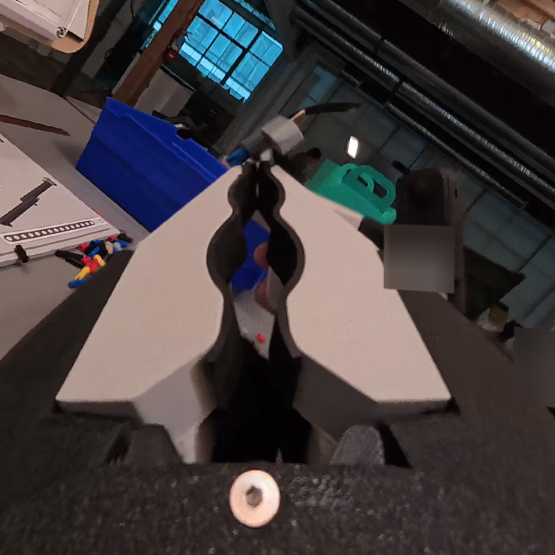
the blue bin at [144, 167] depth (from camera) = 483 mm
depth of pixel [342, 260] = 95 mm
camera-to-pixel [494, 299] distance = 1172 mm
